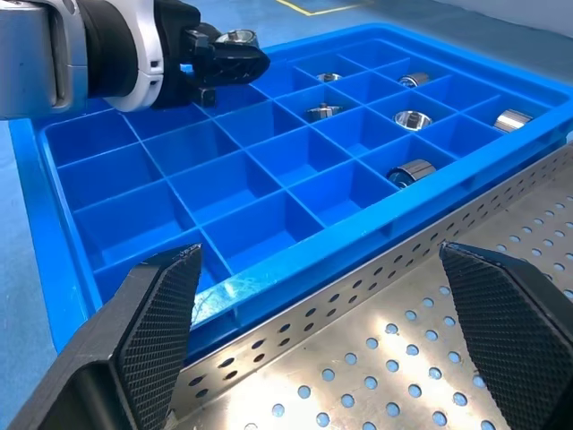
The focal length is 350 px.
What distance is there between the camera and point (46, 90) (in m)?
0.170

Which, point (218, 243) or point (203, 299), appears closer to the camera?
point (203, 299)

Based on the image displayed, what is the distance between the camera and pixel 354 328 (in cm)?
20.4

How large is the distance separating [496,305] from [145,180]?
24.6cm

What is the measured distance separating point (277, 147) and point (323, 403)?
0.576ft

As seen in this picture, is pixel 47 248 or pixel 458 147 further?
pixel 458 147

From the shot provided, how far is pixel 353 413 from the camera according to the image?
173 mm

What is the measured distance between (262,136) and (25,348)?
22.5 centimetres

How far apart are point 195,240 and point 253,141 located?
0.138 m

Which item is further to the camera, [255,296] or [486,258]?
[255,296]

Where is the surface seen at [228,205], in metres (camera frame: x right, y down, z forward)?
(-0.039, -0.006, 0.261)

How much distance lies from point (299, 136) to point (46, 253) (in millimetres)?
185

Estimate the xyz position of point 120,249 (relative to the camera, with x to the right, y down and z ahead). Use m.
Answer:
(-0.106, 0.023, 0.232)

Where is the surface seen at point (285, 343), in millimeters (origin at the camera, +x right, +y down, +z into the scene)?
(2, 68, 187)

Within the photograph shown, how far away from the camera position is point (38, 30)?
0.155 meters

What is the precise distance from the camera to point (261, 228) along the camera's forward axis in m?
0.231

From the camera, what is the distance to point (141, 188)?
22.1 centimetres

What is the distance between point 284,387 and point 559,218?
0.239 metres

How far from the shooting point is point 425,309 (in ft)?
0.695

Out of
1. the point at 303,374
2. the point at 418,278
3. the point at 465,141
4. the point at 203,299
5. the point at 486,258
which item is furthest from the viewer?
the point at 465,141

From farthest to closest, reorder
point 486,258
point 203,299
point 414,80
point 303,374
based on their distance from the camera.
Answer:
1. point 414,80
2. point 303,374
3. point 203,299
4. point 486,258

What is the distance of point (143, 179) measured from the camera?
266 mm

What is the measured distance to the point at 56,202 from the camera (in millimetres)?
194
